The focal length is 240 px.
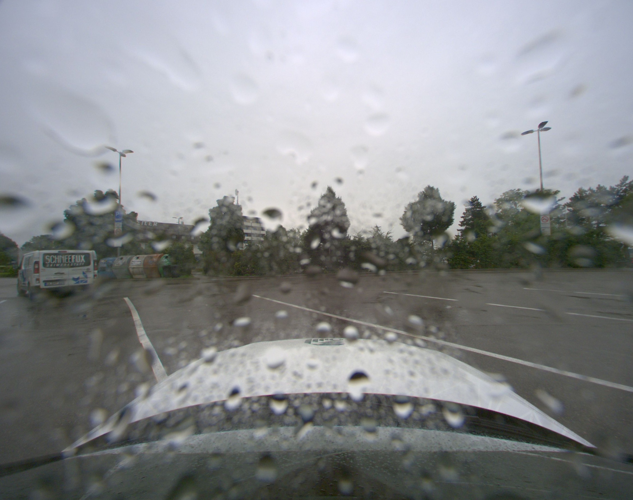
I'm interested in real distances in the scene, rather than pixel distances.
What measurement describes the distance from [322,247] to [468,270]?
10148 millimetres

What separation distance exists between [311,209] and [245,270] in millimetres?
6722

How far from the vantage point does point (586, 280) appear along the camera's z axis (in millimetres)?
9677

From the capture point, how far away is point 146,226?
208 ft

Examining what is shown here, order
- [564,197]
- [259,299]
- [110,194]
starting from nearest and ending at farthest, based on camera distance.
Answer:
[259,299] < [110,194] < [564,197]

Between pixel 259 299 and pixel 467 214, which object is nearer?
pixel 259 299

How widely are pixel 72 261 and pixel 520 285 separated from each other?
17.9 meters

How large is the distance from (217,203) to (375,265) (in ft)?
49.4

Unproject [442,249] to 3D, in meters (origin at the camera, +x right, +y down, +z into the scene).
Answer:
(9.26, 0.07, 18.03)

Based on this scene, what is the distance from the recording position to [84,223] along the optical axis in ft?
63.6

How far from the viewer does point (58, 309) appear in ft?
30.8

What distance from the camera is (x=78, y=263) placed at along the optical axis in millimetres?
9925

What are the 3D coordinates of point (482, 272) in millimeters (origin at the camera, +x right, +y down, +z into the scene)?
(9694, 1410, 14221)

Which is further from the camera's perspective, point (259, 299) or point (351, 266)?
point (351, 266)

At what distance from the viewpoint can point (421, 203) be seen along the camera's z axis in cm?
1790

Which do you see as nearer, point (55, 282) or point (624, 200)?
point (55, 282)

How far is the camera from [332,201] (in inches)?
712

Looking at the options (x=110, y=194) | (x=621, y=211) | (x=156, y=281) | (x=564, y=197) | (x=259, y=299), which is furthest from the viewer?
(x=564, y=197)

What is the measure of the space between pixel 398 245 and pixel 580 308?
1220 cm

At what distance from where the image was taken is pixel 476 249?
672 inches

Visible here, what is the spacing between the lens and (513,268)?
16177mm

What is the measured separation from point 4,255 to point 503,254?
301 feet

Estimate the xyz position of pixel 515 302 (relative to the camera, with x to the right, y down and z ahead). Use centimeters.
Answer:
(514, 140, 626)
